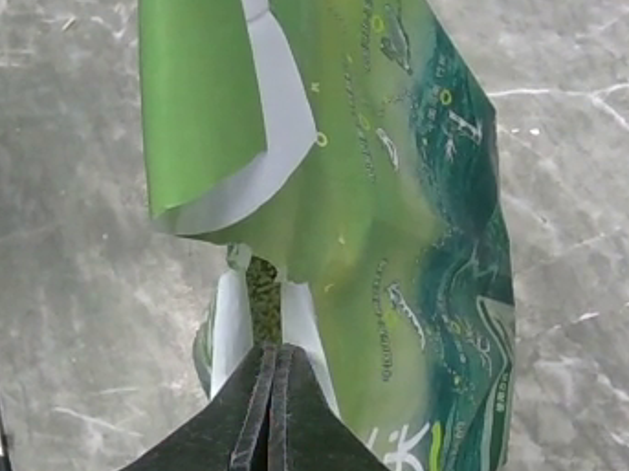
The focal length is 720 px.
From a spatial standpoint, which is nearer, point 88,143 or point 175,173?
point 175,173

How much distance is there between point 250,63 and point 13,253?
0.330 meters

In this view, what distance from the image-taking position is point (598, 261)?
364 mm

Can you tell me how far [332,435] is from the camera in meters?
0.095

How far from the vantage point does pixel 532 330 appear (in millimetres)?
360

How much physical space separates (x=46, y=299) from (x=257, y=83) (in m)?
0.314

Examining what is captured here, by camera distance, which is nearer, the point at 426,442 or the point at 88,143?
the point at 426,442

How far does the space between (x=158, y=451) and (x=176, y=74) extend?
0.057m

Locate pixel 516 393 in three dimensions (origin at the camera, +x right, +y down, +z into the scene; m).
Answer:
(0.099, 0.078, 0.352)

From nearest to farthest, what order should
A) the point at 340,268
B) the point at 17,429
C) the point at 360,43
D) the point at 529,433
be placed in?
the point at 340,268
the point at 360,43
the point at 529,433
the point at 17,429

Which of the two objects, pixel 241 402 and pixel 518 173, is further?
pixel 518 173

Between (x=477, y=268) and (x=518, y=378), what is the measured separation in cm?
10.6

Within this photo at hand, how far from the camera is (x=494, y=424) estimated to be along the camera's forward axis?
27.5 centimetres

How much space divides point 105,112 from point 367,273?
274mm

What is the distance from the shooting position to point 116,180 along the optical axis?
41.2 centimetres

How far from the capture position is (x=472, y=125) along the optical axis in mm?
280

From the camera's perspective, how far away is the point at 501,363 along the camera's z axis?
0.282 m

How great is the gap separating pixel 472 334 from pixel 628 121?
0.617 feet

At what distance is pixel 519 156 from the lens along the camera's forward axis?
0.384m

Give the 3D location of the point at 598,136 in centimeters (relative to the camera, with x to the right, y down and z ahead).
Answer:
(14.9, -5.1, 38.2)

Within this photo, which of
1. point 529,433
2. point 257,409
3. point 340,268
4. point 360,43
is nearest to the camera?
point 257,409

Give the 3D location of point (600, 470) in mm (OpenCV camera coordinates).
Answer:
(136, 112, 338)

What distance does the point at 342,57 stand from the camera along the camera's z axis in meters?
0.203
